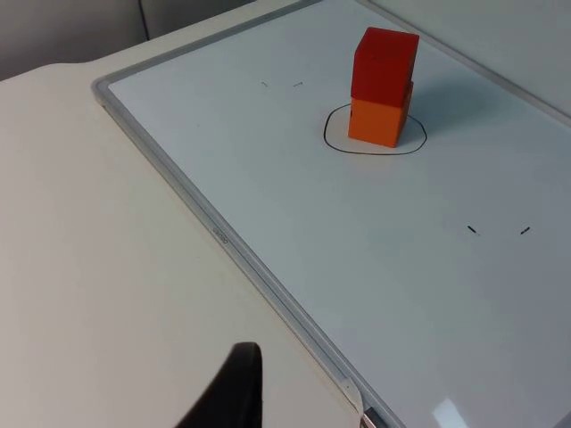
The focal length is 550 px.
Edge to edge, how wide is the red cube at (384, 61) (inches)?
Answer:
2.1
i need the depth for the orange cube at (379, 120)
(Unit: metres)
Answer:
0.545
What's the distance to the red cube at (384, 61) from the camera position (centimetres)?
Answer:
49.8
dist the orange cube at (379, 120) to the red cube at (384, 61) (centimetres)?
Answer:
6.5
